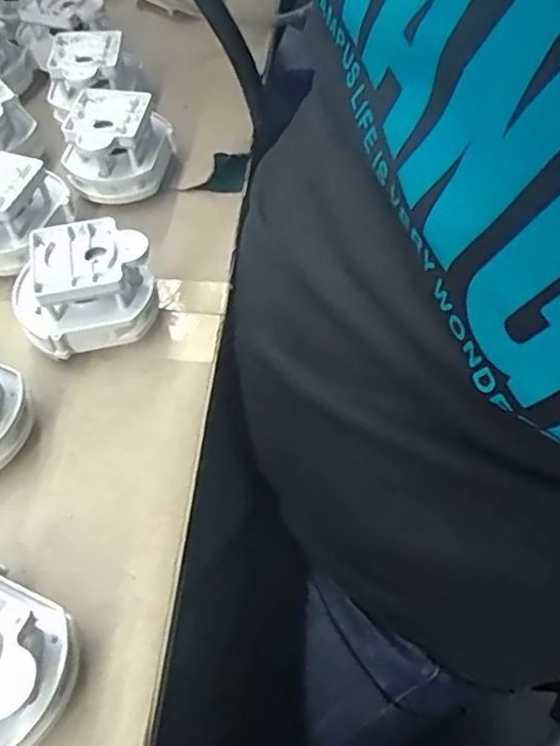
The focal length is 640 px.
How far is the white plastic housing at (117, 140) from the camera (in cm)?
39.4
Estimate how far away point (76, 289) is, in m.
0.307
